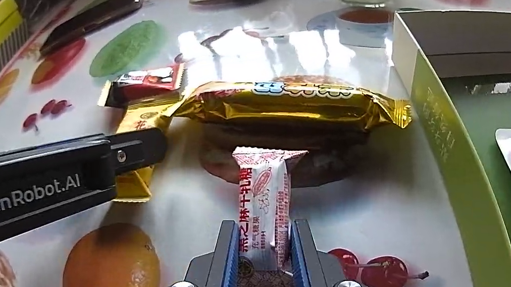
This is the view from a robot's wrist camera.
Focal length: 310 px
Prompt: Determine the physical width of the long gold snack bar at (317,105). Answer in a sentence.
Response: To fit around the long gold snack bar at (317,105), the fingers should spread 2.2 cm.

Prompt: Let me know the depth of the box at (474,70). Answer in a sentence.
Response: Measured from the camera, the box at (474,70) is 16.4 cm away.

